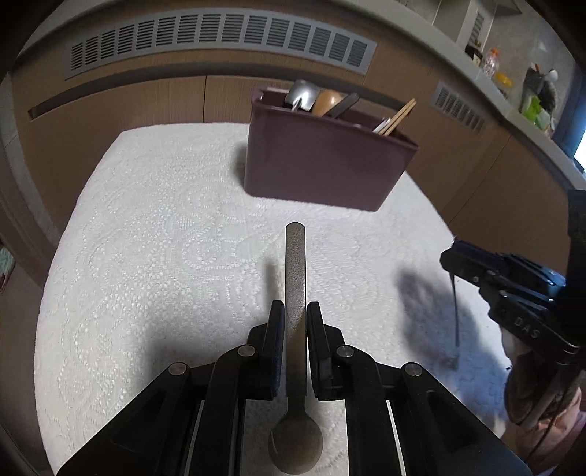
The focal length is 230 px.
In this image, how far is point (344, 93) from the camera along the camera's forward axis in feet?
1.205

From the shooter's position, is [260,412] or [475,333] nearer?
[260,412]

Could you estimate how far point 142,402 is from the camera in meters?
0.046

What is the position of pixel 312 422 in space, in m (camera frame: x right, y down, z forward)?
(0.010, 0.097, 0.097)

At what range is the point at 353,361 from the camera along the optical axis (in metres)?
0.073

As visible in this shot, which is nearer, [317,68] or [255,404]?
[255,404]

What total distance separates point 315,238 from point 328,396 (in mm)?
170

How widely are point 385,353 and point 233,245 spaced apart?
0.164 metres

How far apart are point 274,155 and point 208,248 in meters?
0.106

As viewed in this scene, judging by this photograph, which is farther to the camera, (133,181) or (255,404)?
(133,181)

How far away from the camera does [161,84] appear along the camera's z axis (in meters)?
0.259

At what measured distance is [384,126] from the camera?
245 mm

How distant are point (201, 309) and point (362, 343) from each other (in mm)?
130

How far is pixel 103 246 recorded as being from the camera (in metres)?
0.157

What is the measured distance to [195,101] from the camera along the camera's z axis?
1.014 ft

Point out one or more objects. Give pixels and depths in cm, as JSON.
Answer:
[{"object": "dull metal spoon", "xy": [296, 270], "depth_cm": 13.2}]

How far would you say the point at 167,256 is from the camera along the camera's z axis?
173 millimetres

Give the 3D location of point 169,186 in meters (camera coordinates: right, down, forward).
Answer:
(-0.143, -0.071, 0.223)
